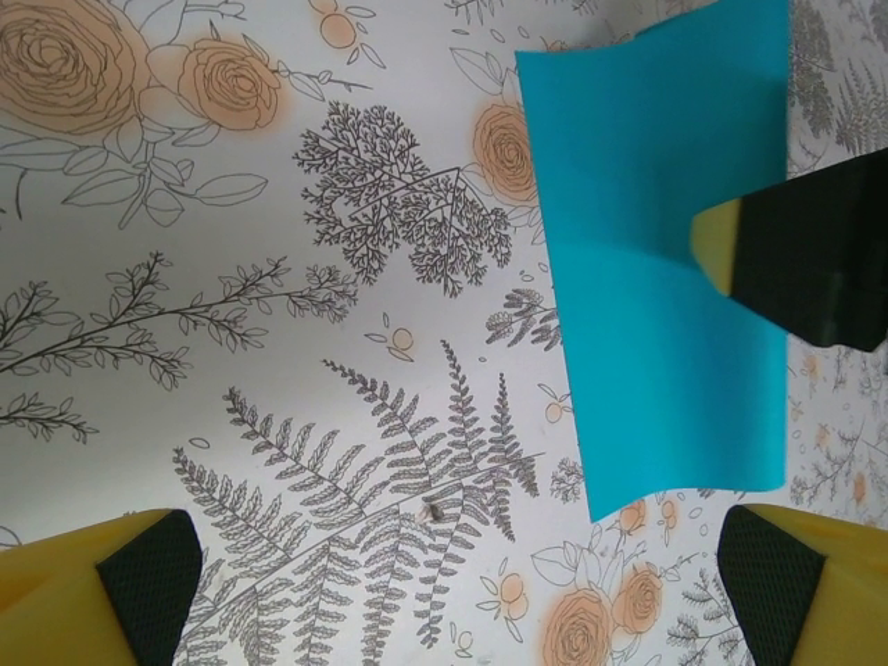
- The paper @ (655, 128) sits on which side of the fingers, left or right?
A: left
B: right
- B
- From the tips of the fingers, how far forward along the approach axis is the paper?
A: 369 mm
B: 172 mm
C: 80 mm
- B
